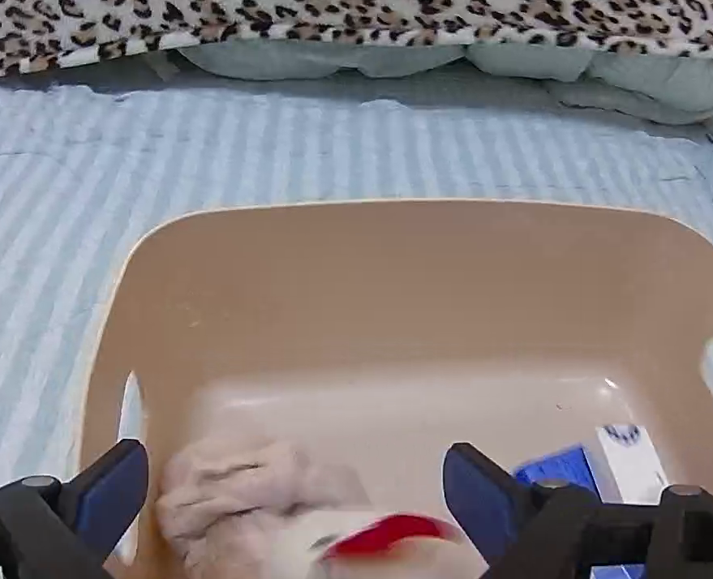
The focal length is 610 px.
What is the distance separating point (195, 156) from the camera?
46.6 centimetres

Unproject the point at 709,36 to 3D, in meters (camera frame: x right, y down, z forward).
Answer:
(0.369, -0.259, 0.507)

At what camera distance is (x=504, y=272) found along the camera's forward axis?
0.996 ft

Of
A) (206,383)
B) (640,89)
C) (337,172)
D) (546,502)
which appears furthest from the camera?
(640,89)

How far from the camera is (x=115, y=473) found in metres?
0.12

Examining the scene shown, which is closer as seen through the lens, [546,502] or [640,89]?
[546,502]

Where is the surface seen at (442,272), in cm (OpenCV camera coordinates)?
(4.2, -0.8, 29.7)

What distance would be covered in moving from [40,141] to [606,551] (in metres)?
0.51

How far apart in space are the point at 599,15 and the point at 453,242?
386 millimetres

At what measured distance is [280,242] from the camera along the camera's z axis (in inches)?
10.64

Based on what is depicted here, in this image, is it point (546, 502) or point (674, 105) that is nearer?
point (546, 502)

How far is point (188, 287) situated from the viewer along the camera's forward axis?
266mm

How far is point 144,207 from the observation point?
0.41 metres

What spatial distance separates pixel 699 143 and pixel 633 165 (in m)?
0.16

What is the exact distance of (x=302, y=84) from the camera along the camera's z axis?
58.2 centimetres

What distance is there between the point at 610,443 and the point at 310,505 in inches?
5.63

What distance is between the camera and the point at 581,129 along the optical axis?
57.6cm

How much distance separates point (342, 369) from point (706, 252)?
0.21 metres

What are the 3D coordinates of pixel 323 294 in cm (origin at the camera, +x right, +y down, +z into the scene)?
(-1.6, 0.2, 29.2)

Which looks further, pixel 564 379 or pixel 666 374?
pixel 564 379

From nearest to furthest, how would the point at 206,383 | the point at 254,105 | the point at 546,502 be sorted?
1. the point at 546,502
2. the point at 206,383
3. the point at 254,105

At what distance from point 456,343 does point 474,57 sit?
425 mm

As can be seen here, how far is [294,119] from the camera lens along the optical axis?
1.725ft
